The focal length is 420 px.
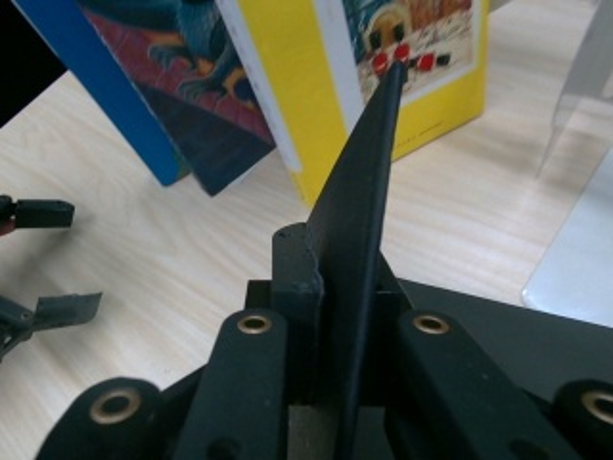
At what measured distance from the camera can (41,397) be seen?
261 mm

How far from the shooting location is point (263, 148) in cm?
32.2

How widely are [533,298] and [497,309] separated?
0.02 meters

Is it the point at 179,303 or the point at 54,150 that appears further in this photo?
the point at 54,150

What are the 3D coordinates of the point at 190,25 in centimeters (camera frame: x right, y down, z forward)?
(-6.4, -11.2, 22.4)

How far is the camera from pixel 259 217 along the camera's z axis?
0.989ft

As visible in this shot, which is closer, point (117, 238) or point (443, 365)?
point (443, 365)

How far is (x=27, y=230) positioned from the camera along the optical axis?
13.37 inches

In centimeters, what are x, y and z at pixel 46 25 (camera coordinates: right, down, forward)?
(-14.2, -11.2, 21.8)

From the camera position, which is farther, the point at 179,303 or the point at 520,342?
the point at 179,303

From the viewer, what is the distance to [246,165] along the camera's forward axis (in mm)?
321

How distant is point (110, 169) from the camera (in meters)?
0.36

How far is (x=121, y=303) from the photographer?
0.939 ft

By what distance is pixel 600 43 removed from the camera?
0.693ft

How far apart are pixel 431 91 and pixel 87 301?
261 millimetres

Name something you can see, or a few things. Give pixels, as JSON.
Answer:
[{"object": "thin black board", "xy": [357, 211]}]

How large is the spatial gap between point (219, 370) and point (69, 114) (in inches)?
17.49

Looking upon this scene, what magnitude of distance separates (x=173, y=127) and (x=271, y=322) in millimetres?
216
